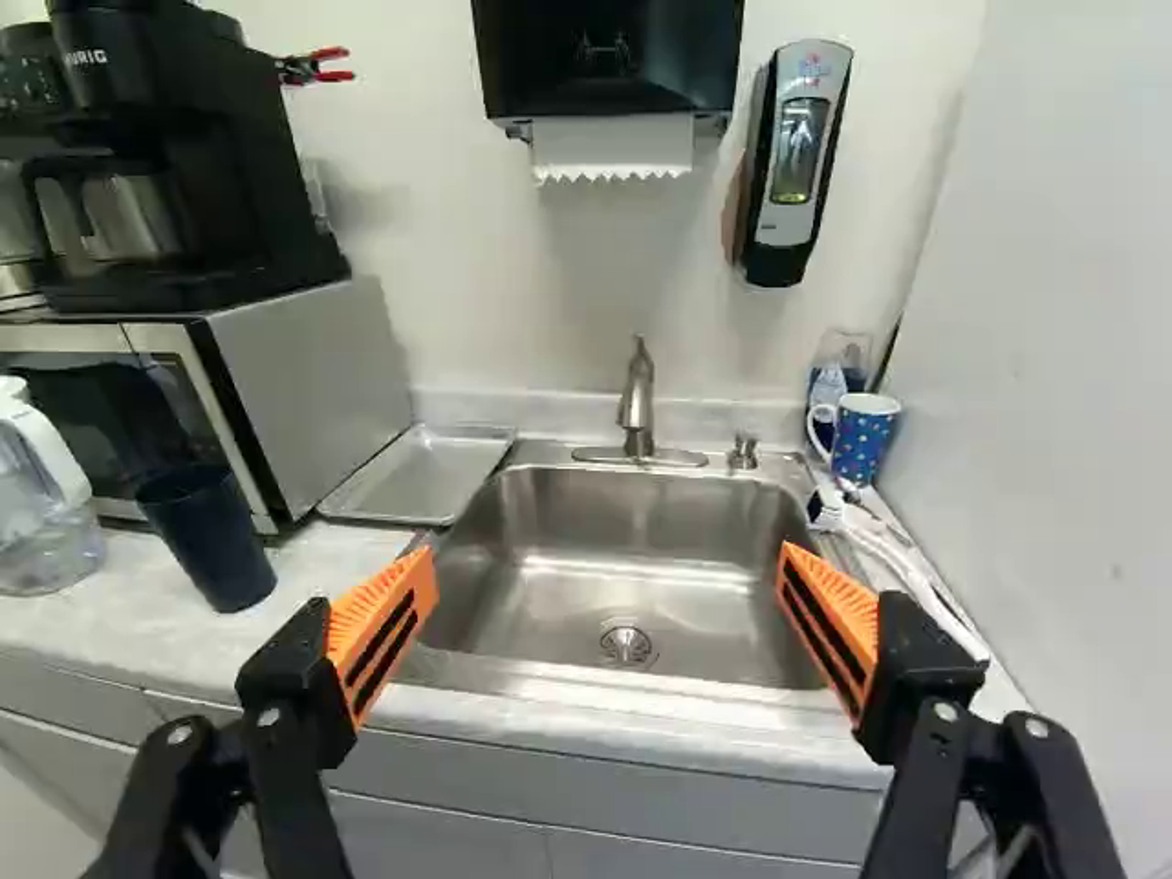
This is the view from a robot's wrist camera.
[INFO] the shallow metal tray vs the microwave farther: shallow metal tray
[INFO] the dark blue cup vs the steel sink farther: steel sink
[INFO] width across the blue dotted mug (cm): 13.9
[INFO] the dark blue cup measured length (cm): 18.3
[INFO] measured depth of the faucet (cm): 76.1
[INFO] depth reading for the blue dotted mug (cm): 67.9
